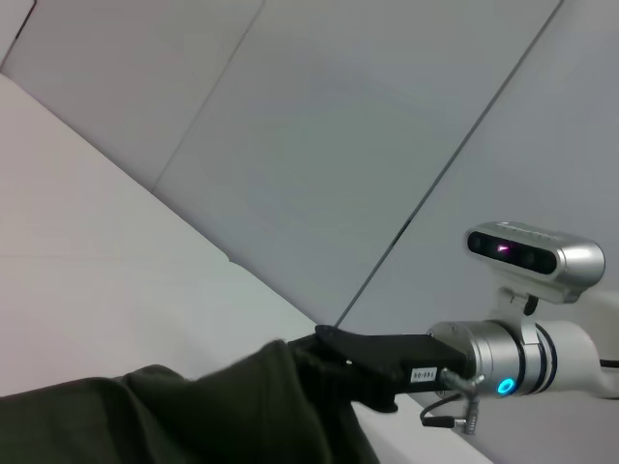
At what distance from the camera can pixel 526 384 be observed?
44.0cm

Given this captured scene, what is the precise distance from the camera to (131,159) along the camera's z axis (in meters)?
0.99

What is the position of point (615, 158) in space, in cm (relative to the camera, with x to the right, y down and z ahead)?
(39.3, -9.8, 74.9)

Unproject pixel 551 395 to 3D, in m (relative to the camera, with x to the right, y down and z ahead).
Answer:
(0.324, 0.208, 0.775)

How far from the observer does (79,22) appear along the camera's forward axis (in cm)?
102.2

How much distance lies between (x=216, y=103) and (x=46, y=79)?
33.6 centimetres

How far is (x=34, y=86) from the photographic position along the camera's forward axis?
1055 mm

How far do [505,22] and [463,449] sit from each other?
559 millimetres

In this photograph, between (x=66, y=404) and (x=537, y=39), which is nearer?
(x=66, y=404)

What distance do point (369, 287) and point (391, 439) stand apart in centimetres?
26.0

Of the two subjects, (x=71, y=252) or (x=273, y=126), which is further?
(x=273, y=126)

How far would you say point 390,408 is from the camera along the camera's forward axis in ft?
1.31

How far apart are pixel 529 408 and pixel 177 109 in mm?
688

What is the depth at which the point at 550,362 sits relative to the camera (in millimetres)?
444

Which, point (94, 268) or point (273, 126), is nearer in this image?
point (94, 268)

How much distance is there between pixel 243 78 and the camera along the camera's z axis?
3.035 ft

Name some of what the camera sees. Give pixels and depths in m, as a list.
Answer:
- cloth [194,417]: 0.366 m

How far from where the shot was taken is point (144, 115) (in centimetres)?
98.6
